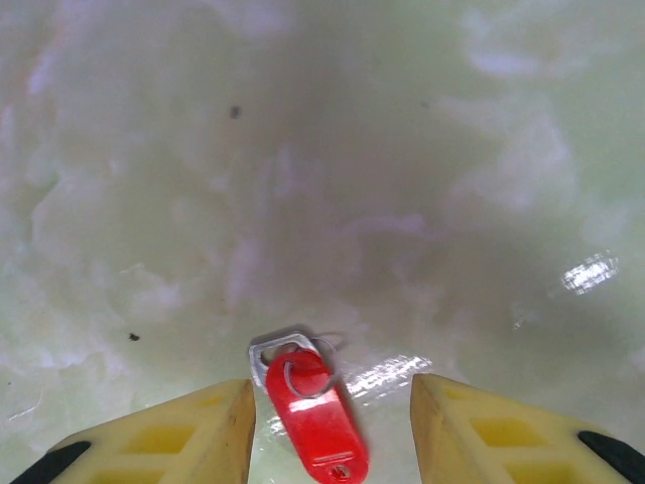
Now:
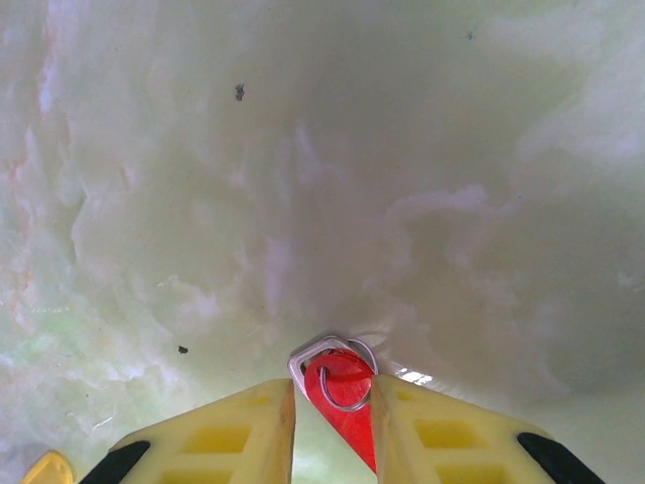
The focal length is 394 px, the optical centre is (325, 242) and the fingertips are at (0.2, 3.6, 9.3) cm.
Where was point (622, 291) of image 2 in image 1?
[513, 310]
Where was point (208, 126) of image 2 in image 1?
[200, 135]
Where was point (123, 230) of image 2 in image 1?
[93, 216]
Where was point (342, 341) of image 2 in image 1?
[306, 337]
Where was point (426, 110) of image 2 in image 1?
[387, 152]
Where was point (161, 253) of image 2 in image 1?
[130, 242]
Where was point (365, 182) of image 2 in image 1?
[331, 201]
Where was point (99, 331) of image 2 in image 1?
[41, 314]
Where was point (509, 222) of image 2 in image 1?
[438, 246]
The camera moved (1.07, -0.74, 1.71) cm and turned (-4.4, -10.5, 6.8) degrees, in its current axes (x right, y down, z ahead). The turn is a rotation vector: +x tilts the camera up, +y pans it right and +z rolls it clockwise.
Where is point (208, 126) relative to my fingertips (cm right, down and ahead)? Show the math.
Same point in image 1: (200, 135)
Lens distortion: small
Corrected for the turn = (200, 135) rotated by (4.4, 10.5, -6.8) degrees = (261, 118)
Parallax in x = 261 - 208 = 53 px
Pixels from centre = 261 - 325 = -64 px
Depth = (focal length * move right - pixels from centre * move ahead) / parallax = (394 * 1.07 - (-64) * 1.71) / 53 = (421.58 - (-109.44)) / 53 = 531.02 / 53 = 10.0 cm
Right of the camera = (x - centre x) * depth / focal length = (208 - 325) * 10.0 / 394 = -3.0 cm
Down from the camera = (y - centre y) * depth / focal length = (126 - 242) * 10.0 / 394 = -2.9 cm
Offset = (right, down, depth) - fingertips = (-3.0, -2.9, 10.0) - (0.2, 3.6, 9.3) = (-3.2, -6.5, 0.7) cm
Between the fingers? no
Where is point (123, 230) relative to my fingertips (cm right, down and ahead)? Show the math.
Same point in image 1: (93, 216)
Lens distortion: small
Corrected for the turn = (93, 216) rotated by (4.4, 10.5, -6.8) degrees = (178, 210)
Parallax in x = 178 - 123 = 55 px
Pixels from centre = 178 - 325 = -147 px
Depth = (focal length * move right - pixels from centre * move ahead) / parallax = (394 * 1.07 - (-147) * 1.71) / 55 = (421.58 - (-251.37)) / 55 = 672.95 / 55 = 12.2 cm
Right of the camera = (x - centre x) * depth / focal length = (123 - 325) * 12.2 / 394 = -6.3 cm
Down from the camera = (y - centre y) * depth / focal length = (230 - 242) * 12.2 / 394 = -0.4 cm
Offset = (right, down, depth) - fingertips = (-6.3, -0.4, 12.2) - (0.2, 3.6, 9.3) = (-6.5, -4.0, 2.9) cm
Between the fingers? no
